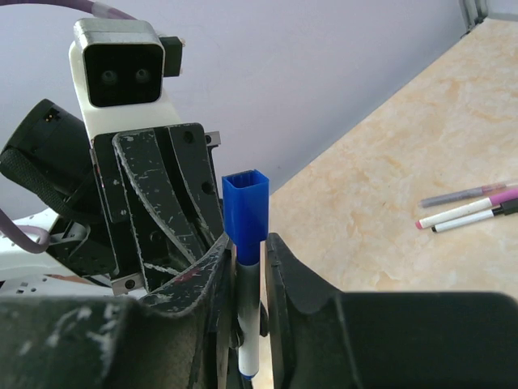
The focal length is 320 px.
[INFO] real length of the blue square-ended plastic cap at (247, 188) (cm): 3.2
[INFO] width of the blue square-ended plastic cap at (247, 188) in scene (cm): 1.6
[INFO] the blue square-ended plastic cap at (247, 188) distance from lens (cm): 9.9
